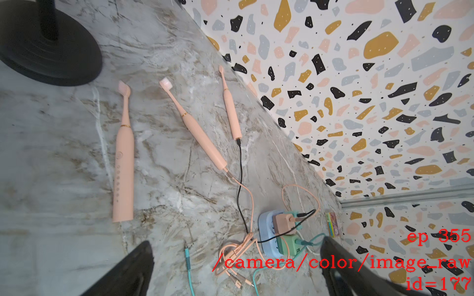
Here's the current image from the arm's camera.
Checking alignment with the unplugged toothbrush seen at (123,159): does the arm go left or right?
Left!
